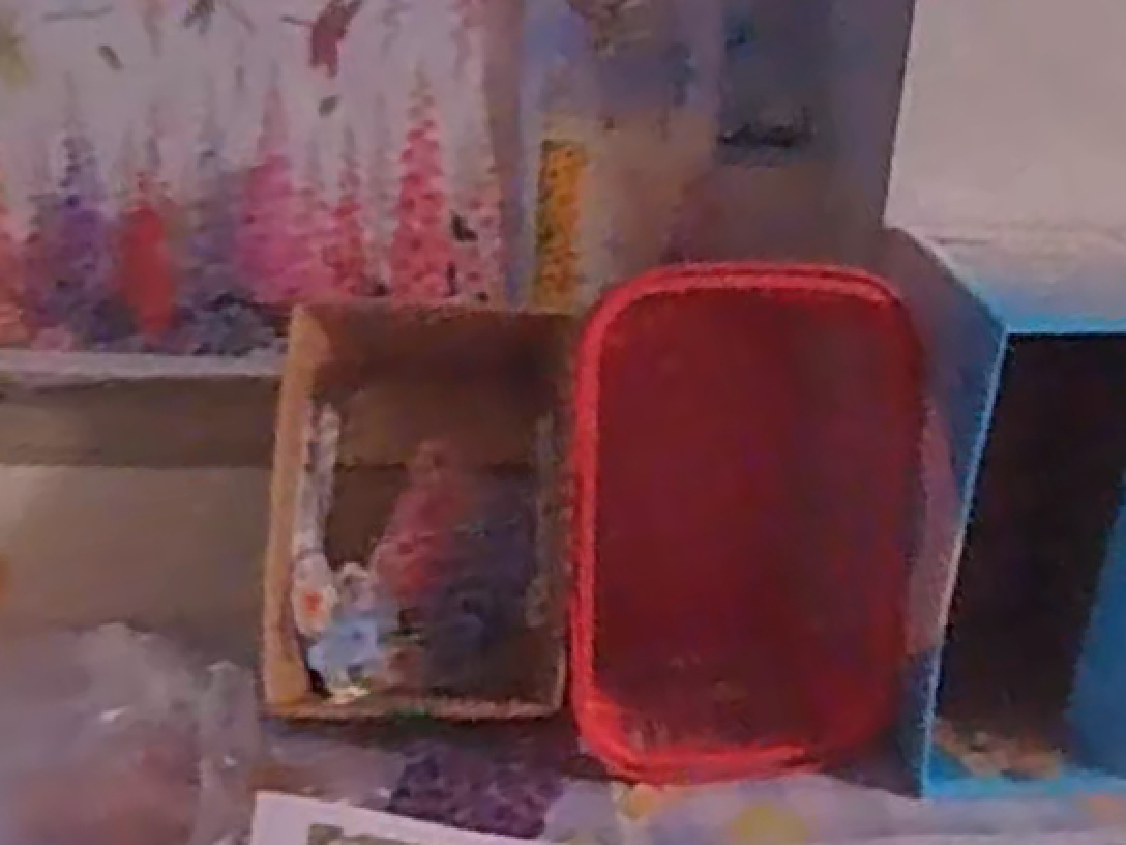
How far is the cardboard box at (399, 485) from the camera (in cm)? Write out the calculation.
Edges: (417, 305), (417, 714)
Physical size ≈ 18.0 cm
Size in the image = 714 − 305 = 409 px
Focal length ≈ 1360 px
Depth = focal length × physical size / size in the image = 1360 × 18.0 / 409 = 59.9 cm
